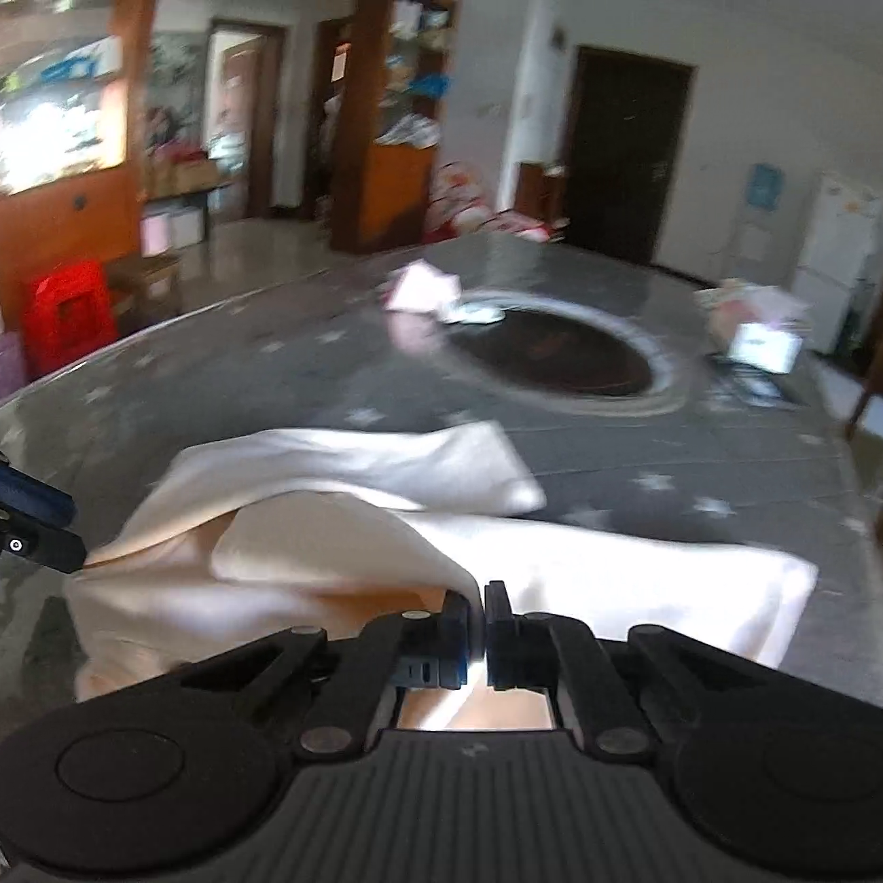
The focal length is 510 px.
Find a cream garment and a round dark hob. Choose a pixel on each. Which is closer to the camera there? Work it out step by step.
Cream garment: at (238, 550), depth ≈ 16.6 cm
Round dark hob: at (543, 350), depth ≈ 49.8 cm
Compare the depths: 16.6 < 49.8
Closer to the camera: cream garment
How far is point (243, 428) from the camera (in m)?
0.314
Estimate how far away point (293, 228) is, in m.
3.825
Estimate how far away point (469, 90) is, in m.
2.994
